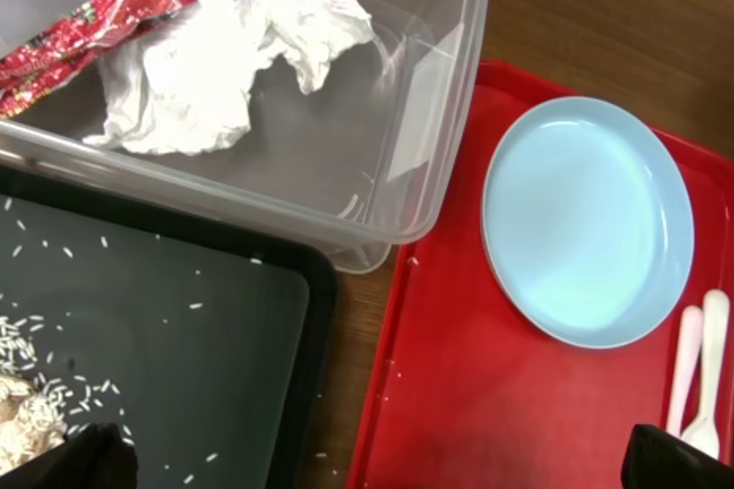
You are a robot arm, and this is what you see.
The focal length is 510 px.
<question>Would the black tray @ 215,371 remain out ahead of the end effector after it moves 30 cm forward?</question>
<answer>no</answer>
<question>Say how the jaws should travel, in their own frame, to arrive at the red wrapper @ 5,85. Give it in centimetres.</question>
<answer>left 19.5 cm, up 4.2 cm, forward 20.8 cm</answer>
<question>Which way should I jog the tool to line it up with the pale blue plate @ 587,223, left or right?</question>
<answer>right</answer>
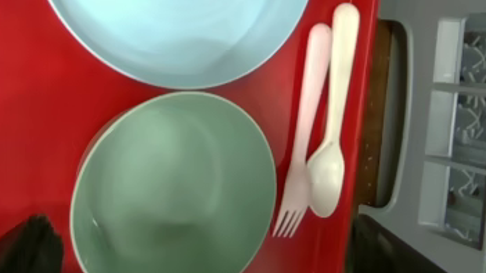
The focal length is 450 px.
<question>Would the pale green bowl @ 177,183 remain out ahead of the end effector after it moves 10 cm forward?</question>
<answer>yes</answer>
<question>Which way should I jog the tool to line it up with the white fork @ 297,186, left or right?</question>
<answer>right</answer>
